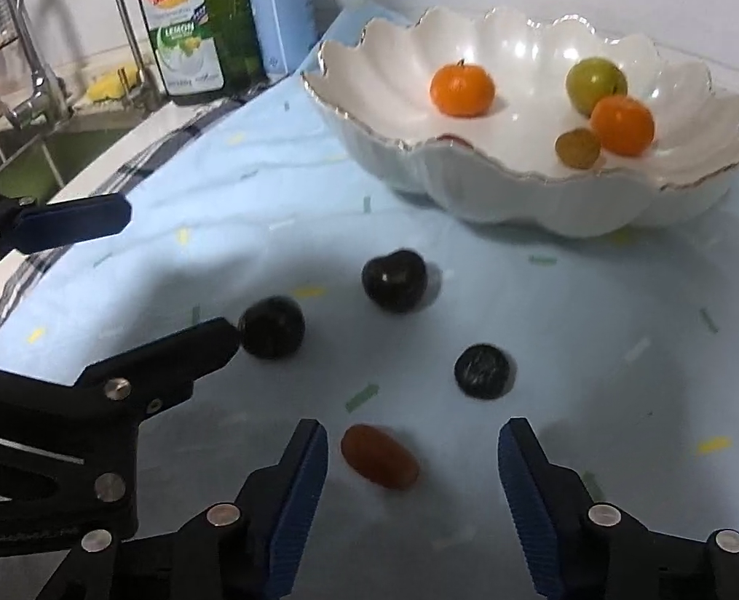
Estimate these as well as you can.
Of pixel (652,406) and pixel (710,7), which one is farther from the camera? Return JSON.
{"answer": "pixel (710,7)"}
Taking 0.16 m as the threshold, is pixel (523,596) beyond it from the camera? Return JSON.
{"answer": false}
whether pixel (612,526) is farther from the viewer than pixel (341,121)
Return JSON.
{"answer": false}
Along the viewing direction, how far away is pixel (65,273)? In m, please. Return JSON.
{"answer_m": 0.251}
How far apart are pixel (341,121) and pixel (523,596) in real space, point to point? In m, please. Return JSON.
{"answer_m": 0.203}
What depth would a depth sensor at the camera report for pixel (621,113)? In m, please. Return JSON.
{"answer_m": 0.242}
